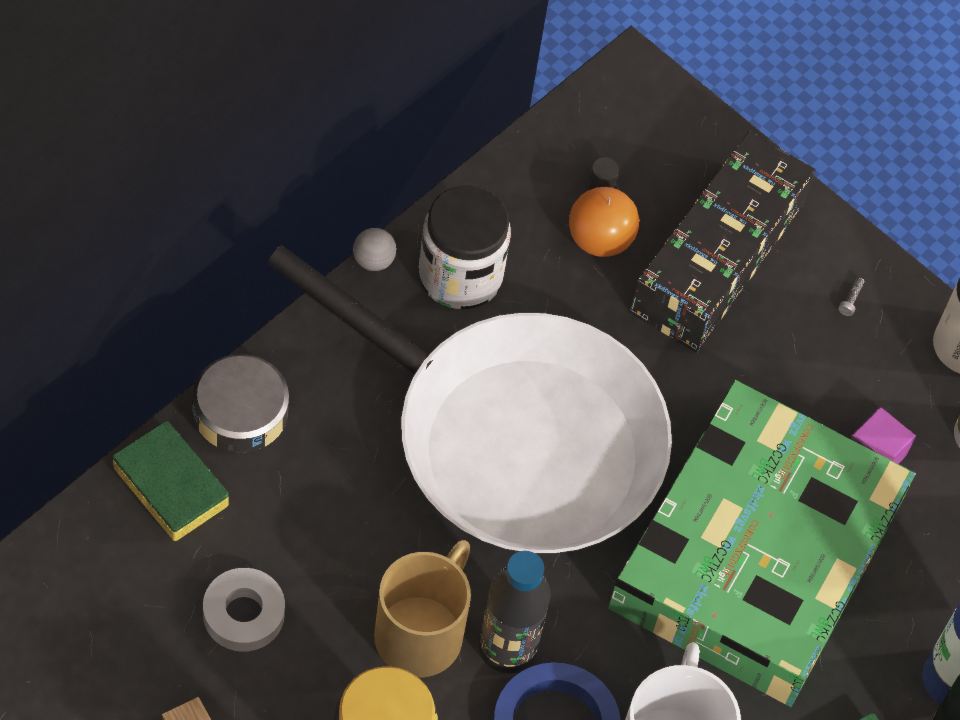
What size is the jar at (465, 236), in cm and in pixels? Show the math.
Real size ≈ 11.8 cm
Edge pixels: (454, 308), (474, 186)
Size in the image = √((474 − 454)² + (308 − 186)²) = 124 px
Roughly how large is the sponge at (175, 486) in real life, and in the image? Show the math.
Real size ≈ 9.6 cm
Edge pixels: (137, 439), (204, 521)
Size in the image = √((204 − 137)² + (521 − 439)²) = 106 px
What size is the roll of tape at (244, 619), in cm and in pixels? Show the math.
Real size ≈ 7.3 cm
Edge pixels: (244, 568), (244, 650)
Size in the image = 650 − 568 = 82 px
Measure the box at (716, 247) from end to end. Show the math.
Real size ≈ 20.9 cm
Edge pixels: (658, 329), (785, 152)
Size in the image = √((785 − 658)² + (329 − 152)²) = 218 px
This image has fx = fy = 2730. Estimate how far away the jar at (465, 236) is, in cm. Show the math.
Distance from the camera = focal length × real size / size in the image = 2730 × 11.8 / 124 = 259.8 cm
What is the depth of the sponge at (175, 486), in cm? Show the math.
Distance from the camera = focal length × real size / size in the image = 2730 × 9.6 / 106 = 247.2 cm
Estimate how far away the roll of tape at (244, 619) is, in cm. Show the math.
Distance from the camera = focal length × real size / size in the image = 2730 × 7.3 / 82 = 243.0 cm
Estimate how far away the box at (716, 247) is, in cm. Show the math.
Distance from the camera = focal length × real size / size in the image = 2730 × 20.9 / 218 = 261.7 cm
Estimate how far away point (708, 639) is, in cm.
232.9
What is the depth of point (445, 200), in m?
2.456
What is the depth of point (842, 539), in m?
2.364
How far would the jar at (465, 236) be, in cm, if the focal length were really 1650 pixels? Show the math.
Distance from the camera = focal length × real size / size in the image = 1650 × 11.8 / 124 = 157.0 cm
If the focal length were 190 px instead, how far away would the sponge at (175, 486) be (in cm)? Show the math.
Distance from the camera = focal length × real size / size in the image = 190 × 9.6 / 106 = 17.2 cm
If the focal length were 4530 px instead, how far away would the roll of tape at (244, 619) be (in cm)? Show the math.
Distance from the camera = focal length × real size / size in the image = 4530 × 7.3 / 82 = 403.3 cm
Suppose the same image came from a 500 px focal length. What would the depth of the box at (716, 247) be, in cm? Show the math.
Distance from the camera = focal length × real size / size in the image = 500 × 20.9 / 218 = 47.9 cm
